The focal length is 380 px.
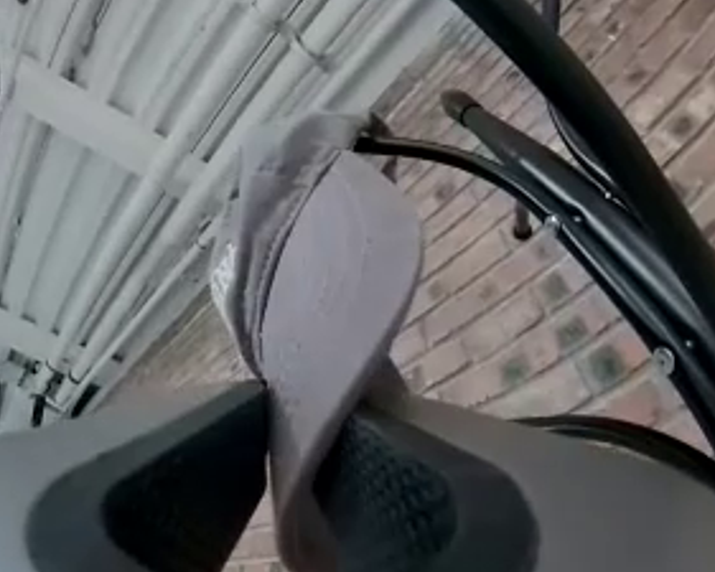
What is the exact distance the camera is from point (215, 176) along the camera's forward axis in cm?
126.3

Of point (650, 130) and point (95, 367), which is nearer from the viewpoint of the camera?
point (650, 130)

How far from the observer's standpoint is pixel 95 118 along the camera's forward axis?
1.235 metres

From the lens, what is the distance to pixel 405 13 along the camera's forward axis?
96.4 cm

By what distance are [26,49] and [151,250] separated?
107.6 centimetres

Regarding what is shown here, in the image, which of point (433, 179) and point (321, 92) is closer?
point (433, 179)

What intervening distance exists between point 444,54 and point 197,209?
1023 mm

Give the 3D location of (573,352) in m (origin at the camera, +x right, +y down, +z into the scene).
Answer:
(0.268, 0.090, 0.473)

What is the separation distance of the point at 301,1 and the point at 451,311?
96.1 cm

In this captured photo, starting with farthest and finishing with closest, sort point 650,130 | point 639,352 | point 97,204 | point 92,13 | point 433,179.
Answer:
point 97,204, point 92,13, point 433,179, point 650,130, point 639,352

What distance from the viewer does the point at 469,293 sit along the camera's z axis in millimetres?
628

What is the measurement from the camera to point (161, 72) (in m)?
1.262

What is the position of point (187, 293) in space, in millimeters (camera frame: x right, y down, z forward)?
(-808, 61, 1756)

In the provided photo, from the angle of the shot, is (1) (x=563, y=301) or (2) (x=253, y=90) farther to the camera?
(2) (x=253, y=90)

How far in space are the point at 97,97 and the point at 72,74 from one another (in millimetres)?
167

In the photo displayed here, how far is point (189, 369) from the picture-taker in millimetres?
1364

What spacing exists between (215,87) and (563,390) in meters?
1.141

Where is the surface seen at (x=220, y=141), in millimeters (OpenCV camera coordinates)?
(-527, -547, 1342)

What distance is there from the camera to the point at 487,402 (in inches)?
21.16

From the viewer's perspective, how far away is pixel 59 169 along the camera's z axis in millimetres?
1514

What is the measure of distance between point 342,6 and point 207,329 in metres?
1.214

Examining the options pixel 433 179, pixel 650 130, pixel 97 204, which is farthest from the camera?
pixel 97 204

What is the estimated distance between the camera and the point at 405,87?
1.033 metres
